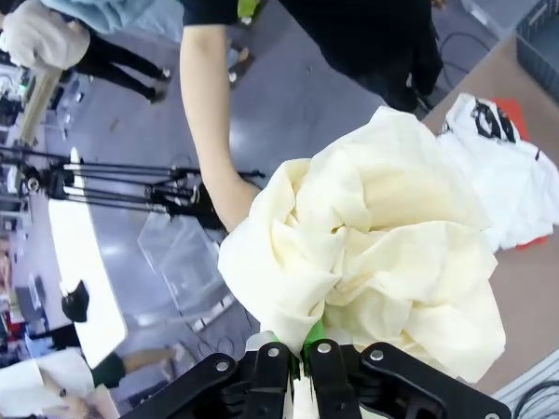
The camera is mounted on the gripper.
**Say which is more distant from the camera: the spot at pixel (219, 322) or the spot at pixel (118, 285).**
The spot at pixel (118, 285).

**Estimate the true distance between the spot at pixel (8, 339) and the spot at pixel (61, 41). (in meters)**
About 4.86 m.

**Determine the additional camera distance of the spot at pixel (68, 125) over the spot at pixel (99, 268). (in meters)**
About 2.36 m.

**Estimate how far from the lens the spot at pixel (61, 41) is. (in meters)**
About 1.80 m.

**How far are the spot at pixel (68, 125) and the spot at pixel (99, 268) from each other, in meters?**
About 3.38 m.

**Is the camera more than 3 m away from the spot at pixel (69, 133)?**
Yes.

